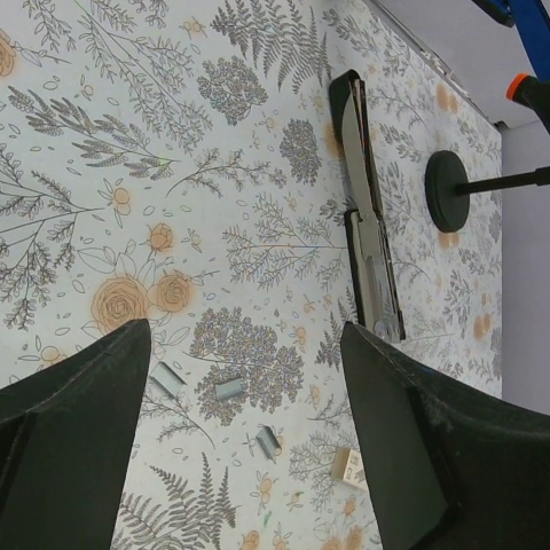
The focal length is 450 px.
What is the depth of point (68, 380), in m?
0.092
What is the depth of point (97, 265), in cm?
27.8
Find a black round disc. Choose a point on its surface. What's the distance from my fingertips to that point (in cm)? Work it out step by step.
Where the fingertips would meet: pixel (245, 333), depth ~ 14.9 cm
Black round disc: pixel (448, 206), depth ~ 60.6 cm
Ahead = object depth - fingertip depth = 60.6 - 14.9 = 45.7 cm
Right of the fingertips ~ 27.0 cm
Down from the fingertips ~ -11.6 cm
Total distance = sqrt(ahead**2 + right**2 + down**2) = sqrt(45.7**2 + 27.0**2 + (-11.6)**2) = 54.3 cm
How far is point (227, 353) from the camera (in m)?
0.348
